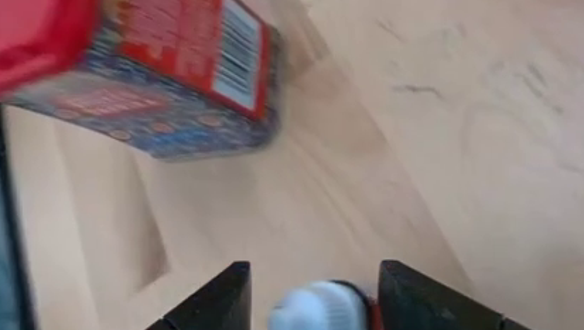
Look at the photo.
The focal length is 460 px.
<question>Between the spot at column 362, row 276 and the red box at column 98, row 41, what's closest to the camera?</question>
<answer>the red box at column 98, row 41</answer>
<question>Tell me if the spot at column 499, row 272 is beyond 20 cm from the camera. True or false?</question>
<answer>false</answer>
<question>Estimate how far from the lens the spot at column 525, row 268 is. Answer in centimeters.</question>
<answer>11.3 cm</answer>
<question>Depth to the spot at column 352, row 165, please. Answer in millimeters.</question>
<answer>143 mm</answer>
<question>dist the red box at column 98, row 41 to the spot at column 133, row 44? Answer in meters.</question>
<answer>0.010 m</answer>
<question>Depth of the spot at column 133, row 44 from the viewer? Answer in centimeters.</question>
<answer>11.0 cm</answer>
